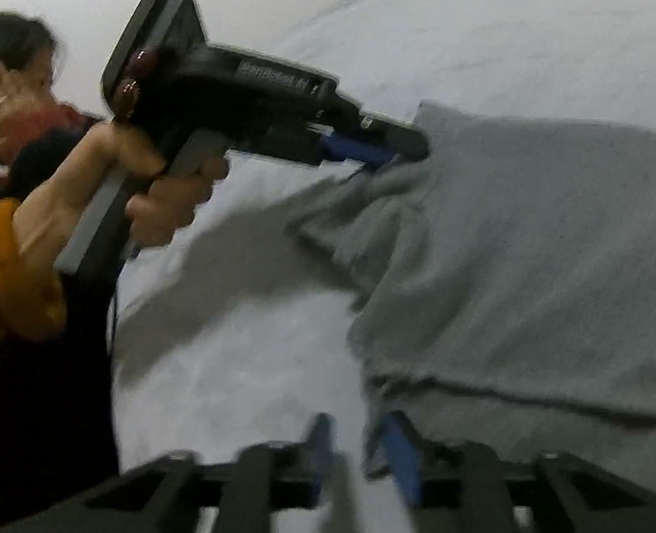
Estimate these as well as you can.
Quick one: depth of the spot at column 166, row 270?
367 mm
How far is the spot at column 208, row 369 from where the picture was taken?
242 mm
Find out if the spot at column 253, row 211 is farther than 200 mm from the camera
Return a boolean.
true
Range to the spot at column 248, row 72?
202 mm
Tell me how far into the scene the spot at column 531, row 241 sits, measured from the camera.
177 mm
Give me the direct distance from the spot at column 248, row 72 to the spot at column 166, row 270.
217 mm
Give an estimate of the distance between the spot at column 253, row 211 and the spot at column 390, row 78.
218 mm
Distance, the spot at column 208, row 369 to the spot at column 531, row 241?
183 mm
